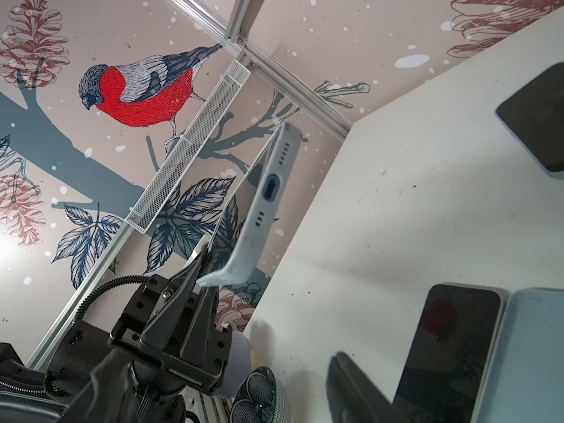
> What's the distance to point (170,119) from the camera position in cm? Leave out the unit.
72.3
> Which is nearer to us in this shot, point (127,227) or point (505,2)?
point (505,2)
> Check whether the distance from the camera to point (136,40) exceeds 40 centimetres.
yes
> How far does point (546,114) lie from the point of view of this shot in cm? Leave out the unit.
36.5
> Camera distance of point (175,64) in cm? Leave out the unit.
73.4
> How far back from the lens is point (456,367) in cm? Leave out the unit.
29.2
